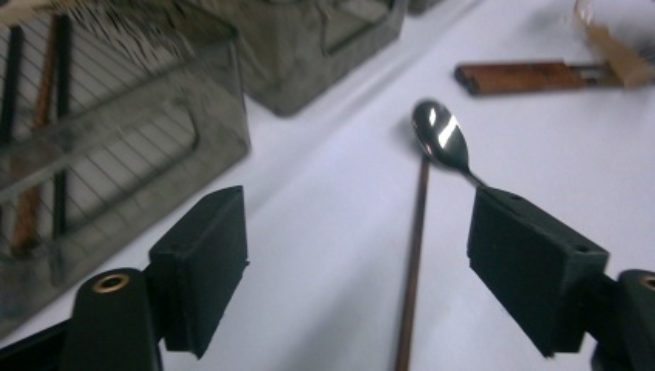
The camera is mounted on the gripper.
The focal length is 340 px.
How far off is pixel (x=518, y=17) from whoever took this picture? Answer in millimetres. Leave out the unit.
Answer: 334
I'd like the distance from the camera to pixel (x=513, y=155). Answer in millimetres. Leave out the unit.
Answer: 221
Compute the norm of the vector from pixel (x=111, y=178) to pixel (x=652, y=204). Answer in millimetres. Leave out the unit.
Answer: 321
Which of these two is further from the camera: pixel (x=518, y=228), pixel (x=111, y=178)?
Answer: pixel (x=111, y=178)
